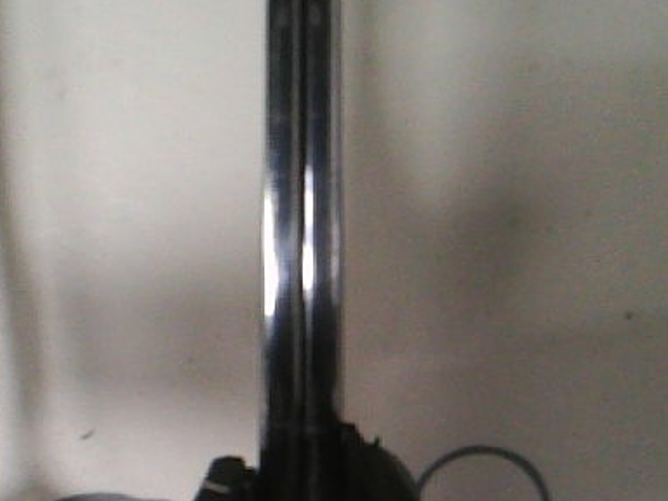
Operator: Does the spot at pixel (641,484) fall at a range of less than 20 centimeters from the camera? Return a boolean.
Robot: True
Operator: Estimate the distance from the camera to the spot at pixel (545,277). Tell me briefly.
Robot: Close to 13.6 centimeters.
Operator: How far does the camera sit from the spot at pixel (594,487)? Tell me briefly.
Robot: It's roughly 14.3 centimeters from the lens.
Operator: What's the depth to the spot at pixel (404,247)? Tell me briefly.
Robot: About 13.5 centimeters.
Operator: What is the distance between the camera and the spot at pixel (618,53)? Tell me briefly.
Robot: The spot at pixel (618,53) sits about 12.9 centimeters away.
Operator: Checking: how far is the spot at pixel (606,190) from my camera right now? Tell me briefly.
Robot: About 13.3 centimeters from the camera.
